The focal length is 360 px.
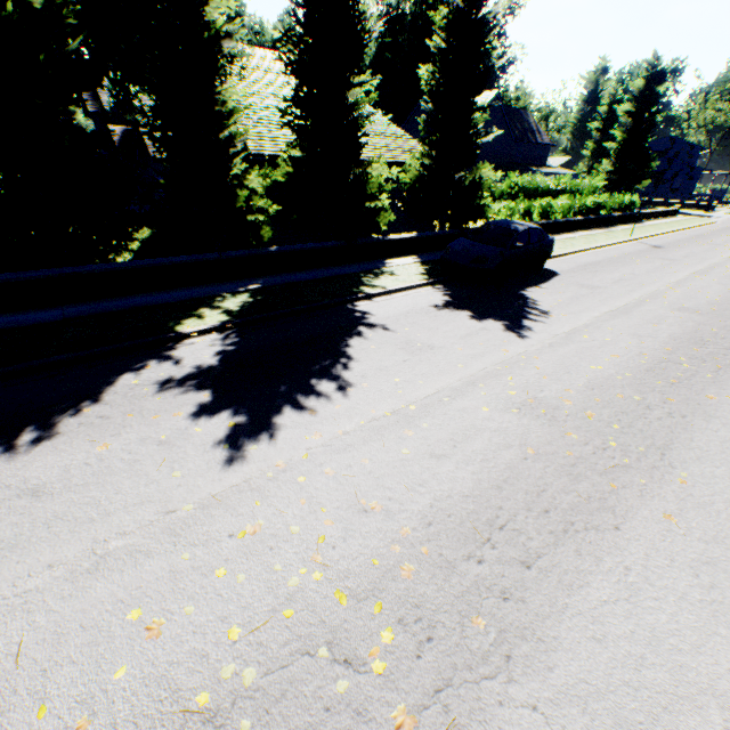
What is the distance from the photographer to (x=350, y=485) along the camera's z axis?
4.12m

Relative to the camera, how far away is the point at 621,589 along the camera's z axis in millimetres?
3193

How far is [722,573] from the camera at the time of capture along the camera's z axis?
3.36 metres

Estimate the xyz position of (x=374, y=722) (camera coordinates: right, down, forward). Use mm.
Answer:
(63, 2317, 2365)

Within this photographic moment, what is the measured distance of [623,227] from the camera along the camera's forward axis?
84.3 ft

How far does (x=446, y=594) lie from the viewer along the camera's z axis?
10.2ft

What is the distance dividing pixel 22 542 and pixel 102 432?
1.60 m

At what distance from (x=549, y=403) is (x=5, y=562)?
666 centimetres

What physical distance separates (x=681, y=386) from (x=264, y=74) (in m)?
19.1

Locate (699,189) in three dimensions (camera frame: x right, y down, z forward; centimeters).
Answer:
(7062, -3694, 7700)

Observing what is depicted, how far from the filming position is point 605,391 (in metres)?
6.10

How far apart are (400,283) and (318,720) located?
10.1 meters

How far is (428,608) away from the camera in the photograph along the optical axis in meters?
2.99

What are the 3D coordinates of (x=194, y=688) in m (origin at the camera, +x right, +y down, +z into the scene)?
(-1.16, 2.20, 2.48)

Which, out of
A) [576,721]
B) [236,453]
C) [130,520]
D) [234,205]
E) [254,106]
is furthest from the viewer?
[254,106]

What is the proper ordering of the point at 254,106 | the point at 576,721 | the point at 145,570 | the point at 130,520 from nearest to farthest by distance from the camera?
the point at 576,721
the point at 145,570
the point at 130,520
the point at 254,106

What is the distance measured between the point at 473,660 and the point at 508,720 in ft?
1.16

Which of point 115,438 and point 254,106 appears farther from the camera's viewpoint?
point 254,106

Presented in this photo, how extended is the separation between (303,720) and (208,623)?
994 mm

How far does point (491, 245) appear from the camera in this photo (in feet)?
38.6

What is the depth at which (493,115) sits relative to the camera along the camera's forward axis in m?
42.6

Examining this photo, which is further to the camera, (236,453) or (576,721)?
(236,453)

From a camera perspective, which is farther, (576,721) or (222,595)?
(222,595)
